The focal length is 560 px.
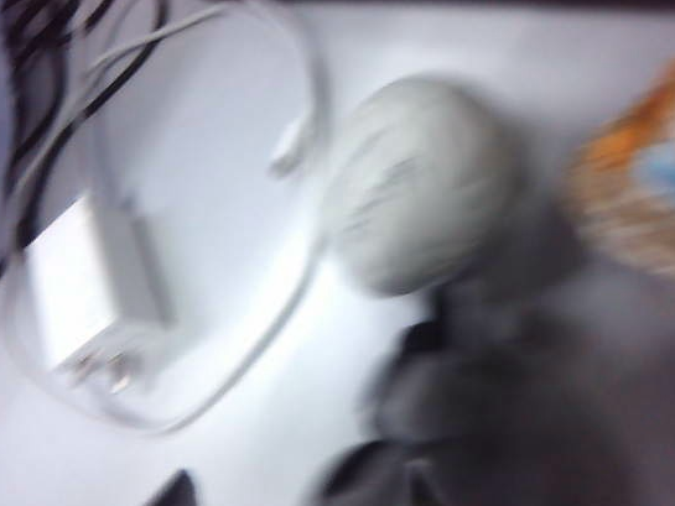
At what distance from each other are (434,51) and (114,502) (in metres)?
0.233

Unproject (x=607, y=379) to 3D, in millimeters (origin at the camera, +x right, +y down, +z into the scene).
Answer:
(76, 36, 158)

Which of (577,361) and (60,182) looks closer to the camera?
(577,361)

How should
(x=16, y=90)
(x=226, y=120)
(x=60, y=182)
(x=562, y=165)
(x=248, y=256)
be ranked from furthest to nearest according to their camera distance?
(x=16, y=90) → (x=60, y=182) → (x=226, y=120) → (x=248, y=256) → (x=562, y=165)

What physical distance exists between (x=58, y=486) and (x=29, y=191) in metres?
0.169

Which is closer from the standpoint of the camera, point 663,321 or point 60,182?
point 663,321

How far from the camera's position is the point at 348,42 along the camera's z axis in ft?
0.777

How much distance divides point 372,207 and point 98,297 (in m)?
0.138

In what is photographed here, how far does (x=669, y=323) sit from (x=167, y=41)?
0.270m

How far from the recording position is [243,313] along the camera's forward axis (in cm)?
23.6

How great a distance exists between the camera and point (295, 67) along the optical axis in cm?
25.0

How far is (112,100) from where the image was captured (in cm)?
32.0

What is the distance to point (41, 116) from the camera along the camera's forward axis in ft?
1.149

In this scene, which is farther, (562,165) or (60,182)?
(60,182)

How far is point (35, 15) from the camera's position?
14.62 inches

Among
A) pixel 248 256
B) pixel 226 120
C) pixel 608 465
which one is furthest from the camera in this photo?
pixel 226 120

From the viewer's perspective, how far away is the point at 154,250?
0.274 metres

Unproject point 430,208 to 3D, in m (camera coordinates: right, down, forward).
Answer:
(0.025, -0.012, 0.151)

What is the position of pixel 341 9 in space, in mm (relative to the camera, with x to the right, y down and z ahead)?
(2, -105, 243)

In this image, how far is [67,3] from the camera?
36.3cm

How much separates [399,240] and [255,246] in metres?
0.098

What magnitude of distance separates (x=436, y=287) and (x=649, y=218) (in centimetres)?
7.2

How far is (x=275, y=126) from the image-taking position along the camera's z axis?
24.9cm
